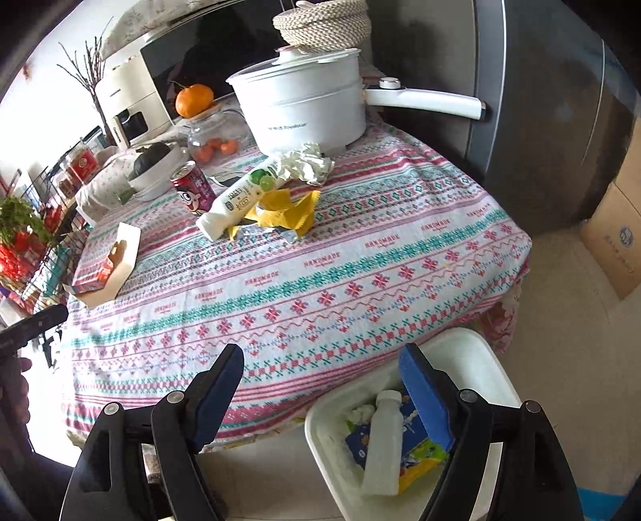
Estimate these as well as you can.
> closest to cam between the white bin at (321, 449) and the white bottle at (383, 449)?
the white bin
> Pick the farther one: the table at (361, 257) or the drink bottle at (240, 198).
the drink bottle
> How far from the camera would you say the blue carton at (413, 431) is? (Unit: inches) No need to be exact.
roughly 12 inches
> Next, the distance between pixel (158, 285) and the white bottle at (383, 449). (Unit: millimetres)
roughly 391 millimetres
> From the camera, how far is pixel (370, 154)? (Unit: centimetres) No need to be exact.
roughly 37 centimetres
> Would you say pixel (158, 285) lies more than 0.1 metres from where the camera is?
yes
